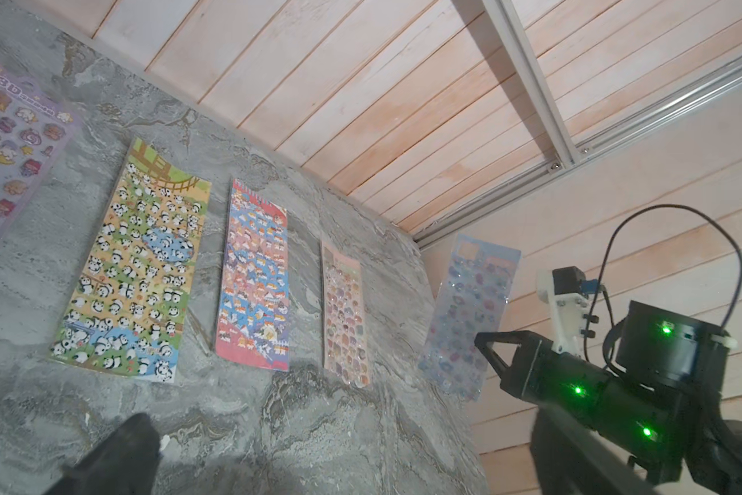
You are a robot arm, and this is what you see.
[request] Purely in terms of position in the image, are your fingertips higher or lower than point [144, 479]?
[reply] higher
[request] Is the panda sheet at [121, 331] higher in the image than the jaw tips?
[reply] yes
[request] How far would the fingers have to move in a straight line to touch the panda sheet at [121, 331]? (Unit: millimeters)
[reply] 294 mm
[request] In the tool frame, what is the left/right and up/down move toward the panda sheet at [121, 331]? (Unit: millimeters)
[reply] 186 mm left / 141 mm down
